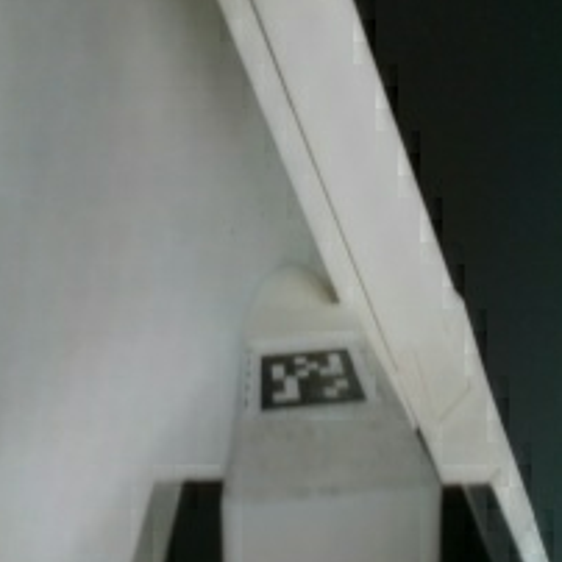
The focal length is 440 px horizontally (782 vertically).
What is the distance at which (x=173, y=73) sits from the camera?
0.443ft

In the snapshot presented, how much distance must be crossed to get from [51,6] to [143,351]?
0.065 m

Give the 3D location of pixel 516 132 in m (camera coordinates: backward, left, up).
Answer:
(-0.146, -0.079, 0.028)

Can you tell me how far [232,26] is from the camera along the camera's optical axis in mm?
111

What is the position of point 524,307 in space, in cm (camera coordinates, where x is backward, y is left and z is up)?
(-15.6, -8.7, -0.5)

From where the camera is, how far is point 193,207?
0.142m

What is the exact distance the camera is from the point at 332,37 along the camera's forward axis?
0.364 feet

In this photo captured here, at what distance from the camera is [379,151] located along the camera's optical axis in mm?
116

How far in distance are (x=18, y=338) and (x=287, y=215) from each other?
0.298 feet

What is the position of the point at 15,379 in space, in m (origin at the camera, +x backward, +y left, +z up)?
(-0.148, 0.088, -0.018)

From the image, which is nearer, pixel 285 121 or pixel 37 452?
pixel 285 121

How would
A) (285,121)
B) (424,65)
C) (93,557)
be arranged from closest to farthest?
1. (285,121)
2. (424,65)
3. (93,557)

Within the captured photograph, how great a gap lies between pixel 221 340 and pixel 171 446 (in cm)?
2.9

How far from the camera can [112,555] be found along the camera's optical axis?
16.1 cm

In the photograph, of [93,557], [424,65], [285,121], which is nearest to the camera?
[285,121]

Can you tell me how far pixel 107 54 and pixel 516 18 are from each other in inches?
5.05

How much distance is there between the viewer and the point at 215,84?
0.447 feet

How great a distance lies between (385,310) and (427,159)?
0.039 metres

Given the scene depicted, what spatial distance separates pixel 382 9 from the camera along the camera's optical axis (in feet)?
0.448

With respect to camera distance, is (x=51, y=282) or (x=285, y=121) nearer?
(x=285, y=121)

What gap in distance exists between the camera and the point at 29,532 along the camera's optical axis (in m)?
0.158

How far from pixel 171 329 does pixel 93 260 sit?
0.090ft

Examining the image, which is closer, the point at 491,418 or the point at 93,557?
the point at 491,418
